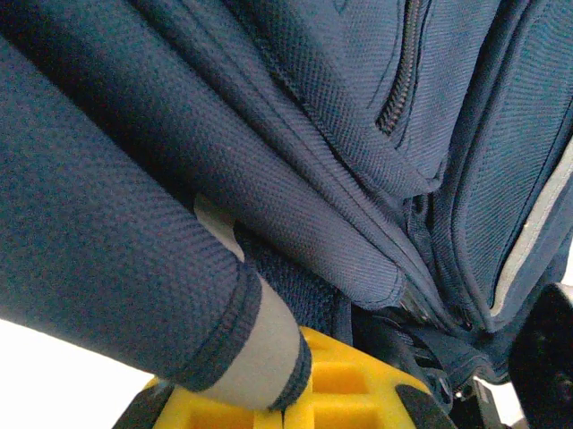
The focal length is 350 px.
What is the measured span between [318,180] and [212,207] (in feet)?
0.084

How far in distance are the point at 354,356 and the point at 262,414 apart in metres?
0.026

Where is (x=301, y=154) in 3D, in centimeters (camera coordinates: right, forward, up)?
(0.5, 7.9, 1.4)

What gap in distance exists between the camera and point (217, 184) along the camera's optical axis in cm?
7.4

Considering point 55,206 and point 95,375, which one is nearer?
point 55,206

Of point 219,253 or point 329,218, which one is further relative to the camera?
point 329,218

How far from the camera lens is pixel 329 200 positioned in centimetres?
8.9

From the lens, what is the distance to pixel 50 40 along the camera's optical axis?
0.175 feet

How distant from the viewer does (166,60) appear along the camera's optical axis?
2.37 inches

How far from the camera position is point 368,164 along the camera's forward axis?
0.296 ft

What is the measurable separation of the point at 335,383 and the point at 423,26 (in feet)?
0.296

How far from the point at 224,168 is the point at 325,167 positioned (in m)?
0.025

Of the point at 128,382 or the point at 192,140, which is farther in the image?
the point at 128,382

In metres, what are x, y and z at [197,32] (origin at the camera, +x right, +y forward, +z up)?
(-0.015, 0.061, 0.032)

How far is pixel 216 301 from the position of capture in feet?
0.173

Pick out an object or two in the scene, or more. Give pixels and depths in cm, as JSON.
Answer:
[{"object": "backpack", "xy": [295, 134], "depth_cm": 7.7}]

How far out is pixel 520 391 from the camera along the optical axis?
0.122 meters

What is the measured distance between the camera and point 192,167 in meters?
0.070
